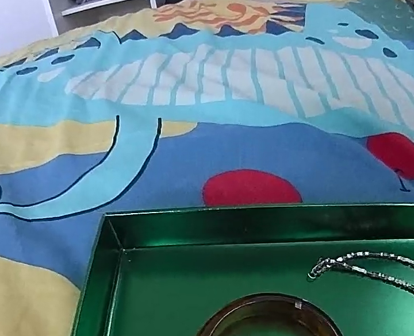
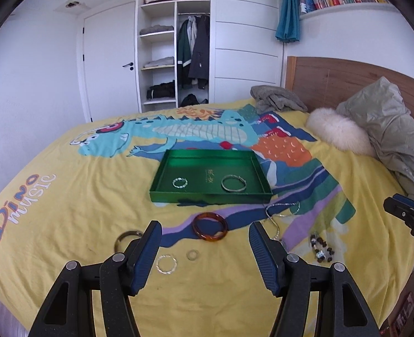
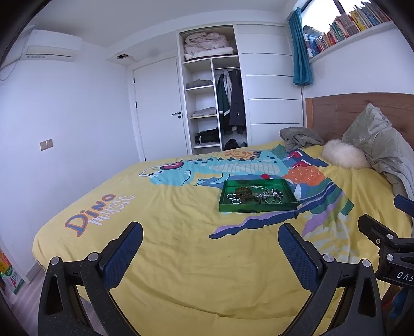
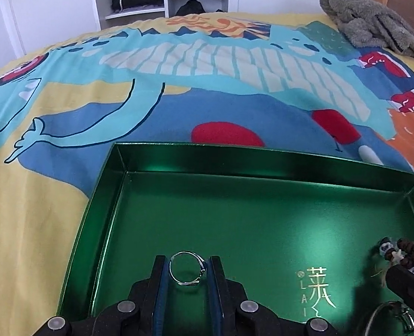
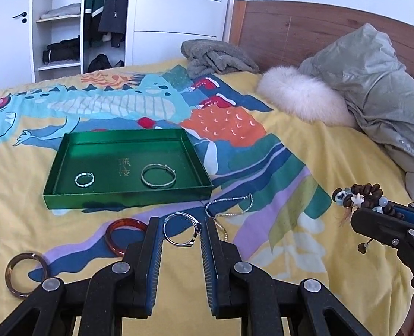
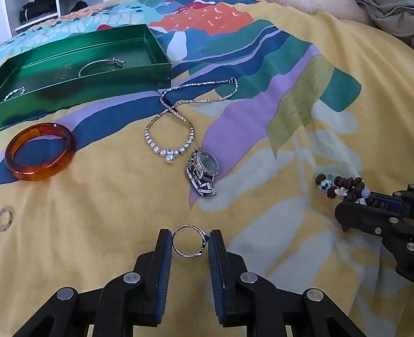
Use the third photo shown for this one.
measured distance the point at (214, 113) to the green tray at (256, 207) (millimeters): 1596
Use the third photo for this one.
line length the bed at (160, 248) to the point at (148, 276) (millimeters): 108
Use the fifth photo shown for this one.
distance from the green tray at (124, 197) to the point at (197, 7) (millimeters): 1588
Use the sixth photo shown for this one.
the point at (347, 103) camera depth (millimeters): 199
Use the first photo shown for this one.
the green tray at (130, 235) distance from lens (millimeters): 206
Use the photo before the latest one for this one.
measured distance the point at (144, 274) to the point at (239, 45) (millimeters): 1534
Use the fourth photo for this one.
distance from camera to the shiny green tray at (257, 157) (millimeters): 167
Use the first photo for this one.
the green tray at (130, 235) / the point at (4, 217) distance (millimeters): 124
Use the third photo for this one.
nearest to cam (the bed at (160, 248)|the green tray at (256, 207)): bed
